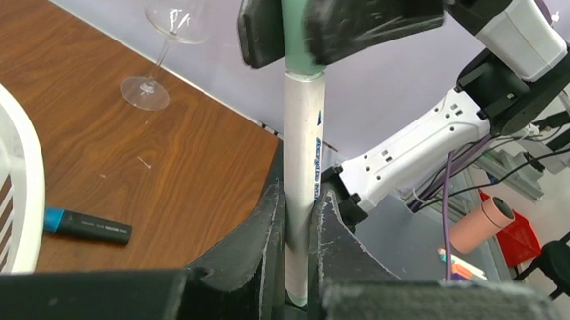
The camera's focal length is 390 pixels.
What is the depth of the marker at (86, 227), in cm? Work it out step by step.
Physical span ≈ 2.5 cm
Endpoints: (85, 238), (89, 215)
Apparent span = √((89 - 85)² + (238 - 215)²) = 23 px
Distance = focal length × physical span / apparent span = 390 × 2.5 / 23 = 42.4 cm
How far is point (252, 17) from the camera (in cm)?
9.7
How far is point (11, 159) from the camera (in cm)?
30.1
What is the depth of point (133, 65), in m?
0.676
